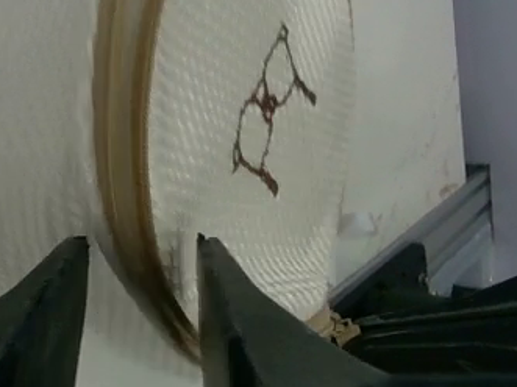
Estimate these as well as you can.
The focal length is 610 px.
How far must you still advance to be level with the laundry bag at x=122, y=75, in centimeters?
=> Estimated 2.6 centimeters.
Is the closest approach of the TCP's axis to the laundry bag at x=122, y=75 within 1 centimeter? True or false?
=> False.
